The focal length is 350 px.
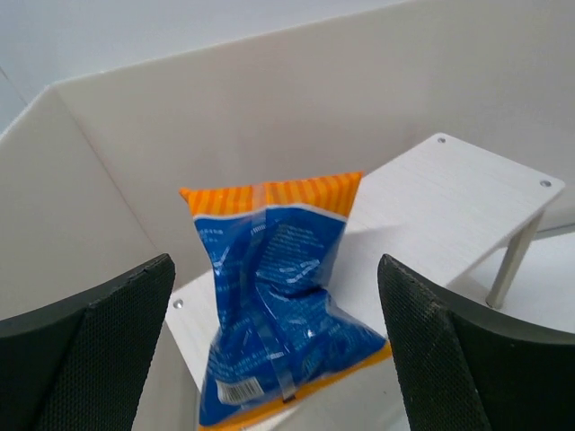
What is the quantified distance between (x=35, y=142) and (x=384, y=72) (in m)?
0.477

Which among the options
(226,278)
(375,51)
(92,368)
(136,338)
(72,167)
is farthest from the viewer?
(375,51)

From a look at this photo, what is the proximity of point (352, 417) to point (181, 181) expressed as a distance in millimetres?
473

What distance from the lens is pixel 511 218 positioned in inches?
16.53

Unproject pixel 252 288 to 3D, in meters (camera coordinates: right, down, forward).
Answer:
(-0.030, 0.059, 0.299)

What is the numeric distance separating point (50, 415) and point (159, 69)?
0.489m

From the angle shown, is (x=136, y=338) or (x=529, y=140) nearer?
(x=136, y=338)

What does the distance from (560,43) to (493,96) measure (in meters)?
0.110

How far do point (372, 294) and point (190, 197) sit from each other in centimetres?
21.5

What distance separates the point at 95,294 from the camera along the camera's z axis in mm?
98

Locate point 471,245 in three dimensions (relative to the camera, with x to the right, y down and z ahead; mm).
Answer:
(210, 31, 402)

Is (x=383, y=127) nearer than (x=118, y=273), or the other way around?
(x=118, y=273)

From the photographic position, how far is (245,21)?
0.480 metres

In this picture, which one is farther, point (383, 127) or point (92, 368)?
point (383, 127)

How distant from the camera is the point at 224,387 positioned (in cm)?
27.2

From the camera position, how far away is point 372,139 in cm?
60.4

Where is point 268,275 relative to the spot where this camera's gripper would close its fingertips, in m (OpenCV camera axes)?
(-0.011, 0.032, 0.157)

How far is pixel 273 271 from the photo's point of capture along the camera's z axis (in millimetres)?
306

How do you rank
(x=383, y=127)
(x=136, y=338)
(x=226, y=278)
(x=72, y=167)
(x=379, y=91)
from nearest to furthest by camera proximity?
(x=136, y=338), (x=226, y=278), (x=72, y=167), (x=379, y=91), (x=383, y=127)

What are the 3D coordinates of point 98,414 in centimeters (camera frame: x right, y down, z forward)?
(-4.9, 5.0, 9.0)

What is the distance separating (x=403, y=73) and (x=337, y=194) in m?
0.315

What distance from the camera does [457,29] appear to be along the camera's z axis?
50.4 centimetres

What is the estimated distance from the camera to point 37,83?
19.38 inches

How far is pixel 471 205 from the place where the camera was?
447mm

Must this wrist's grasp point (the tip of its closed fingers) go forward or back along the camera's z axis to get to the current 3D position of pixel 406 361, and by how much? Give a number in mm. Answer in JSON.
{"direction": "back", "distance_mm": 41}

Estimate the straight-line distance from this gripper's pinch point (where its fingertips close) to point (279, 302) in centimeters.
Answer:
15.7

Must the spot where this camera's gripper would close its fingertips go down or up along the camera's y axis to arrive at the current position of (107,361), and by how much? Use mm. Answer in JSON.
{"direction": "down", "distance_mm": 22}
